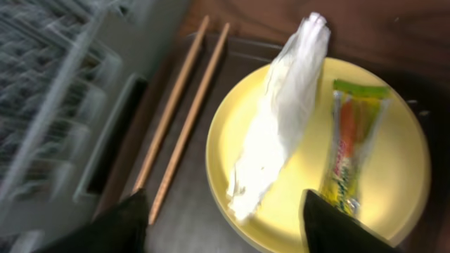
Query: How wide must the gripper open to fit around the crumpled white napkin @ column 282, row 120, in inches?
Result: 1.9 in
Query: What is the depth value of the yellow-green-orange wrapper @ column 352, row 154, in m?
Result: 0.198 m
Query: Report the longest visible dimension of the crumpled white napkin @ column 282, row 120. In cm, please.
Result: 20.6 cm
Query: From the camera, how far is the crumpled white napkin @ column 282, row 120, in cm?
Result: 21.6 cm
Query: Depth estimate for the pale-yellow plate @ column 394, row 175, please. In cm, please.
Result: 18.9 cm
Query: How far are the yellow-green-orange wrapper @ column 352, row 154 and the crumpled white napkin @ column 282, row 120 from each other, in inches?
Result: 2.6 in
